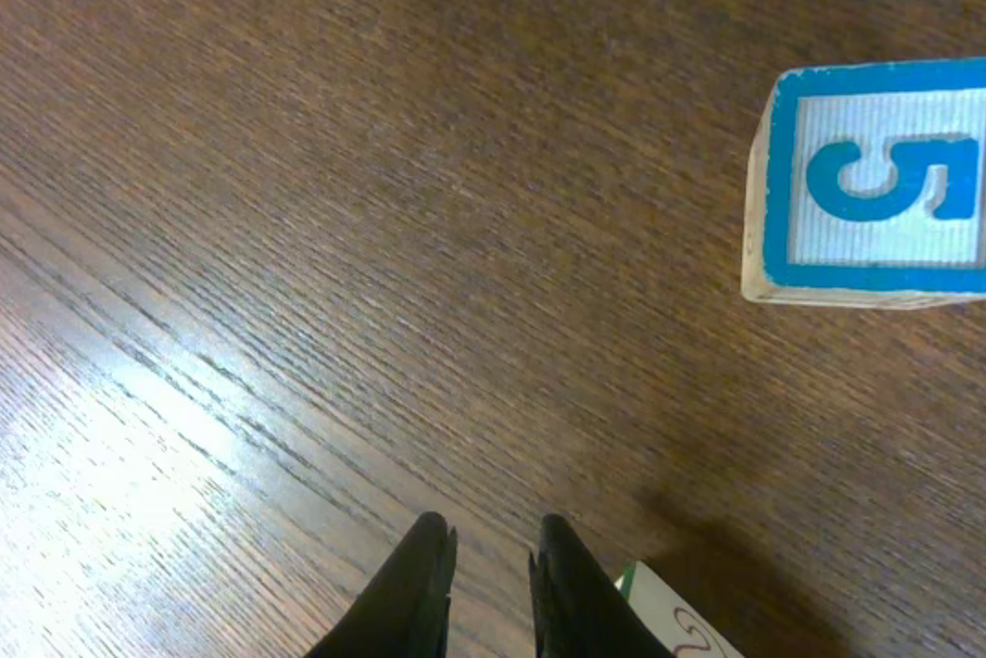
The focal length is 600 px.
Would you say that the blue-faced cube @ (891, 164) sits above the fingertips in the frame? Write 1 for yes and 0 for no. 1
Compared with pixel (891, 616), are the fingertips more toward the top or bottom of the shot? top
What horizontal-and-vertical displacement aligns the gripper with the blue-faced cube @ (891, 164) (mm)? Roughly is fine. 53mm right and 58mm up
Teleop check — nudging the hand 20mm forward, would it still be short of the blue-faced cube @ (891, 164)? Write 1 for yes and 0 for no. 0
